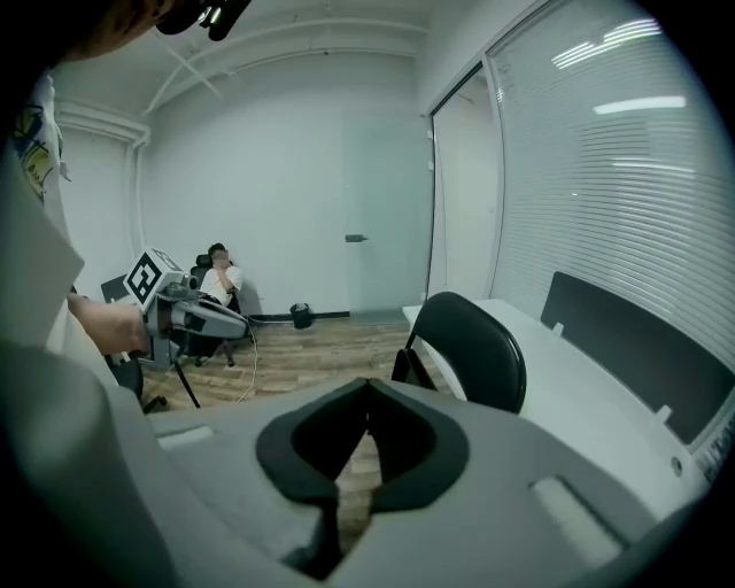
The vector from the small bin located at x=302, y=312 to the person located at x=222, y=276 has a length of 1.0 metres.
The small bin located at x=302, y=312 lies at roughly 1.9 metres from the camera.
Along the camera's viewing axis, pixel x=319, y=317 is 2.1 metres out.
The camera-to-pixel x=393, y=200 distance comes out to 1.6 metres.
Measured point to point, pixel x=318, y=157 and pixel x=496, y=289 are 1.9 metres apart.
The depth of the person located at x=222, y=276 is 1.4 metres.
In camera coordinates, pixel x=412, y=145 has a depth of 1.4 metres.
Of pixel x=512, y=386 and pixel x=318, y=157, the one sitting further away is pixel x=318, y=157.
